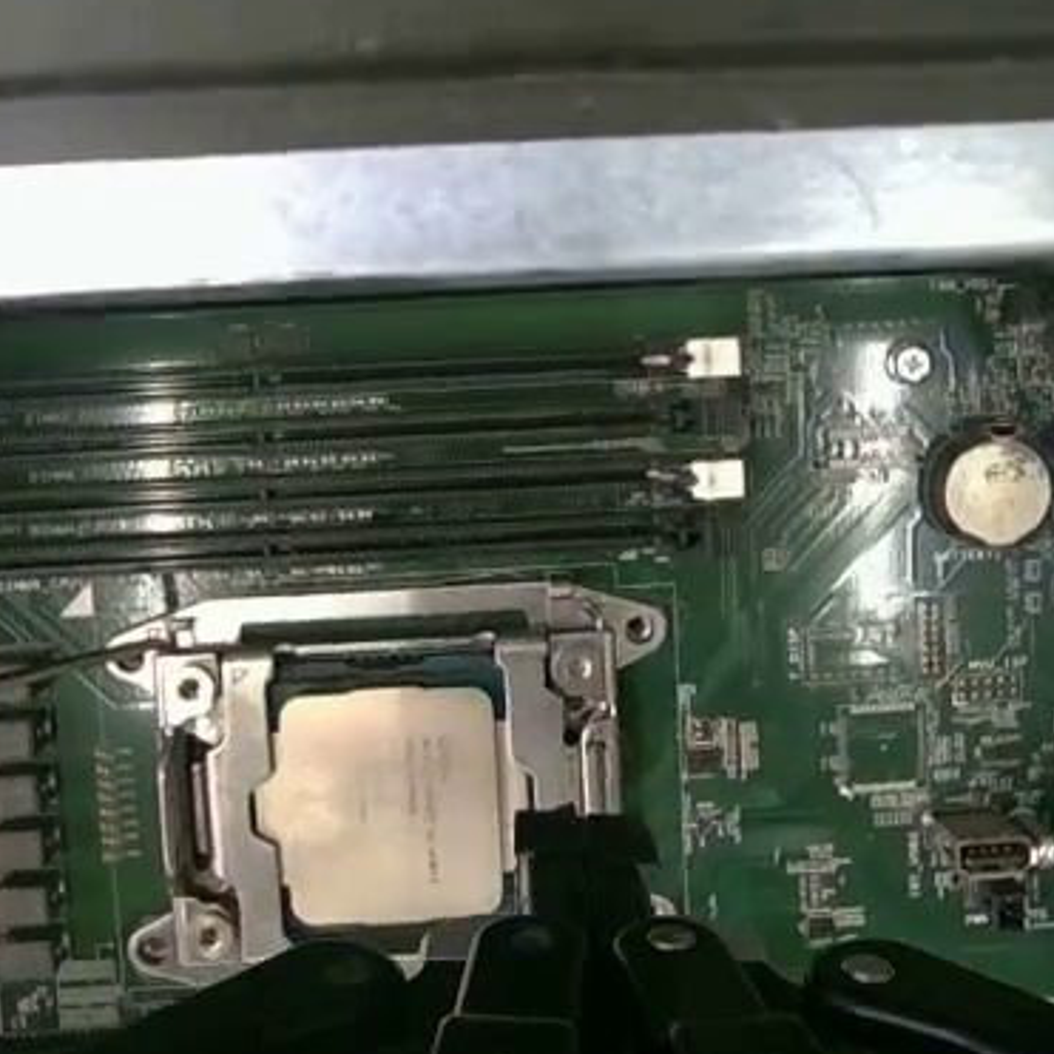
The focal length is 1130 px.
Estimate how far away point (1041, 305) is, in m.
0.212
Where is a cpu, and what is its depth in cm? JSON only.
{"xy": [393, 794], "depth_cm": 20.4}
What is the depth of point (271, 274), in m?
0.058
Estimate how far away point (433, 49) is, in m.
0.056
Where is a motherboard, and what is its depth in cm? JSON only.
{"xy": [856, 589], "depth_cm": 21.3}
